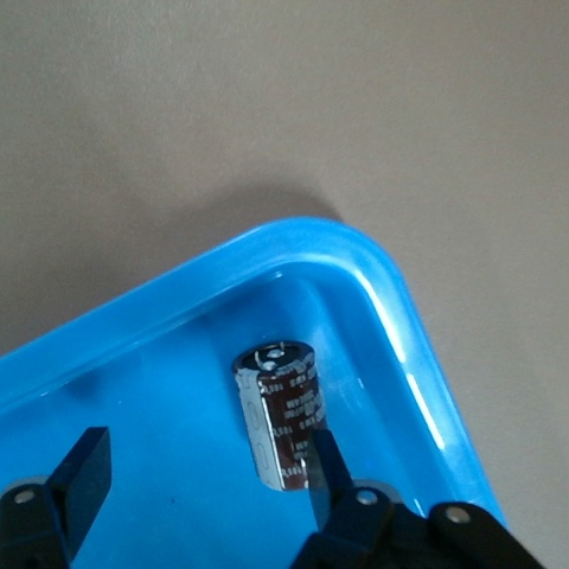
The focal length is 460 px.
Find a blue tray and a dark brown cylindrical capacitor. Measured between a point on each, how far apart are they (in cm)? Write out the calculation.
Blue tray: at (140, 368), depth ≈ 17.9 cm
Dark brown cylindrical capacitor: at (276, 376), depth ≈ 15.1 cm
Offset in the image plane ≈ 5.1 cm
Depth offset = 17.9 - 15.1 = 2.8 cm
Distance = sqrt(offset in the image plane^2 + depth offset^2) = sqrt(5.1^2 + 2.8^2) = 5.8 cm
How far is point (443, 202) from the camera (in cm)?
17.1
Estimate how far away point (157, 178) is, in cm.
16.5
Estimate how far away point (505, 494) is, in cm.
20.3
